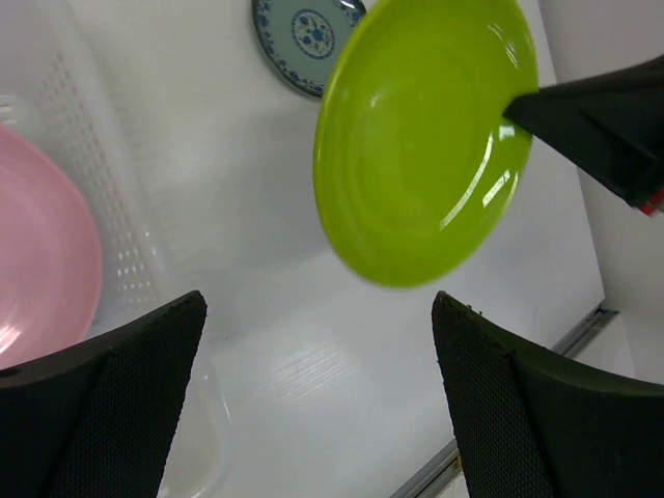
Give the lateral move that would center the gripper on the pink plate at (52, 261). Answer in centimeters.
Left: 18.1 centimeters.

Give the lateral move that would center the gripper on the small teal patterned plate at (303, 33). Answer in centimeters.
Left: 2.8 centimeters.

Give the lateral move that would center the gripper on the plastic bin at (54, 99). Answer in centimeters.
Left: 17.4 centimeters.

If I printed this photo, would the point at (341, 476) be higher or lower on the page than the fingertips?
Lower.

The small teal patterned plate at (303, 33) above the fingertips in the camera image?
Yes.

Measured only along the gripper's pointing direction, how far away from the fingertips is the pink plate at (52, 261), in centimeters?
About 8.2 centimeters.

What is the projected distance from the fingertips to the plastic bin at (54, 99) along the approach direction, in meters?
About 0.157 meters.

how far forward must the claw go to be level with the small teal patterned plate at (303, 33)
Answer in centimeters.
About 37.2 centimeters.

